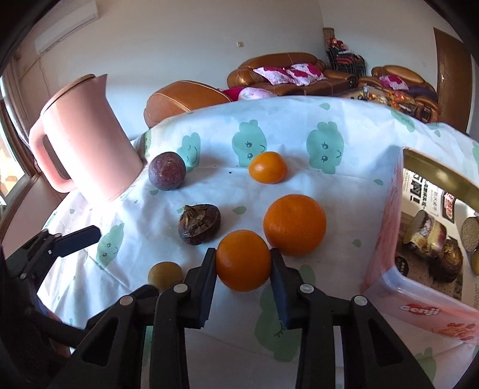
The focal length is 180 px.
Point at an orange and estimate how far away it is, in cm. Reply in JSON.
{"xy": [243, 259], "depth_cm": 9.8}
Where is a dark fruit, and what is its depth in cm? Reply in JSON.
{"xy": [167, 171], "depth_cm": 19.9}
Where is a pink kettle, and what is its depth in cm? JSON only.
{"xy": [104, 153], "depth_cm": 22.2}
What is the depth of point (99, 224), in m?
0.218
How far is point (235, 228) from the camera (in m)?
0.165
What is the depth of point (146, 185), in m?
0.245
